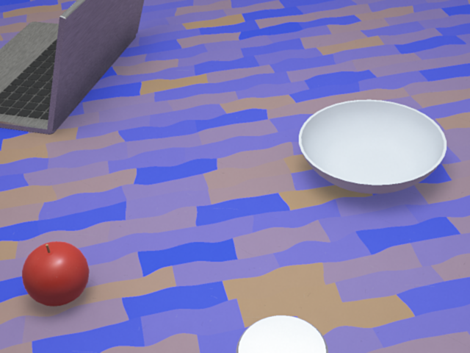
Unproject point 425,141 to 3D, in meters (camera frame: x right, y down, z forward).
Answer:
(0.238, -0.044, 0.852)

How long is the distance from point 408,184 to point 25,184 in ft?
1.555

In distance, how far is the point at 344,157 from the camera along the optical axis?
2.851ft

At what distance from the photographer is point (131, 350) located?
65.8 cm

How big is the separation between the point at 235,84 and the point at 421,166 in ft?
1.079

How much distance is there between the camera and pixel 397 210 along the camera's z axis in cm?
79.2

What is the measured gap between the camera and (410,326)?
2.171 ft

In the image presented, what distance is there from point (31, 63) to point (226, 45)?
1.034 feet

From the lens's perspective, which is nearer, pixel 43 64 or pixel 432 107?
pixel 432 107

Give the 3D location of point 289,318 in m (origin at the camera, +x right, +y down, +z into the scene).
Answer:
(0.043, 0.111, 0.532)

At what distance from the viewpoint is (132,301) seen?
707mm

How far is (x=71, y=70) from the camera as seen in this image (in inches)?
36.28

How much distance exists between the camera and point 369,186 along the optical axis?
0.764 m

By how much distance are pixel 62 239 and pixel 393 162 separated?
16.28 inches

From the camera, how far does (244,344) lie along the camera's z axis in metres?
0.515

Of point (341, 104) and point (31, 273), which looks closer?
point (31, 273)

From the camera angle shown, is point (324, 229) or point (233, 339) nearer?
point (233, 339)
